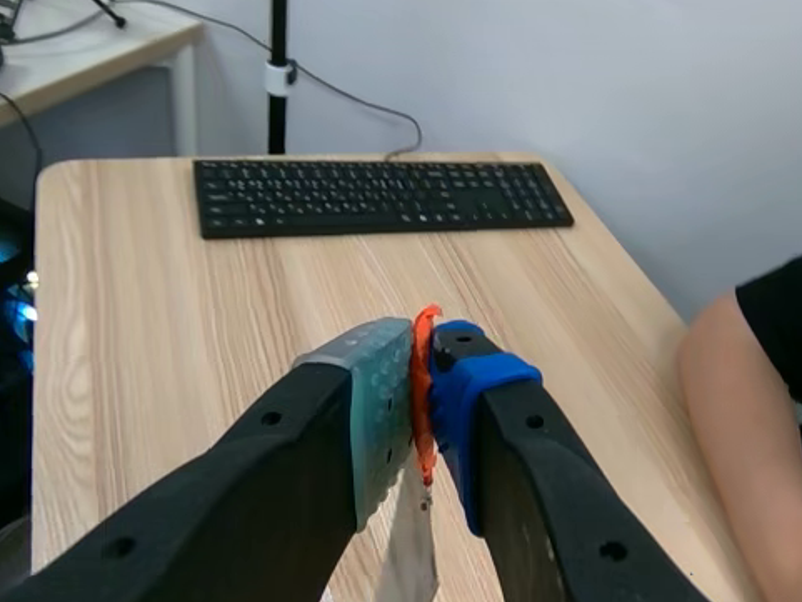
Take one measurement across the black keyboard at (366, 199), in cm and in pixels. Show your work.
Real size ≈ 40.6 cm
Edges: (197, 199), (561, 199)
Size in pixels = 561 − 197 = 364 px
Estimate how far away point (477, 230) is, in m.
0.731
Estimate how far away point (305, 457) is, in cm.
8.7
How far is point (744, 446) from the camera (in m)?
0.530
